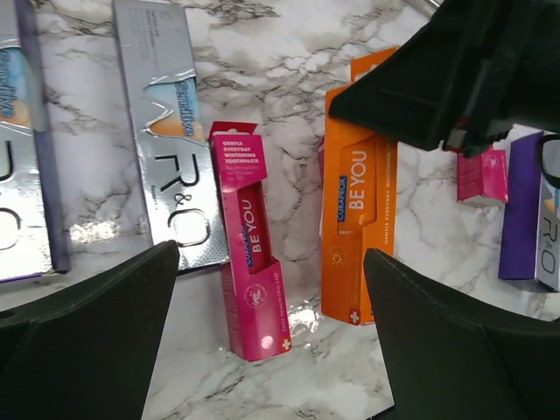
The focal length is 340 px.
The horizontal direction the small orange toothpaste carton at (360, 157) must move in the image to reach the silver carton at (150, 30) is left.
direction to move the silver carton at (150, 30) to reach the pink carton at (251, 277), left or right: right
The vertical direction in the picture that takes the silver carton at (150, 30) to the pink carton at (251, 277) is down.
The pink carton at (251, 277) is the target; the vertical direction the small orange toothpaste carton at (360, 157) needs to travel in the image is down.
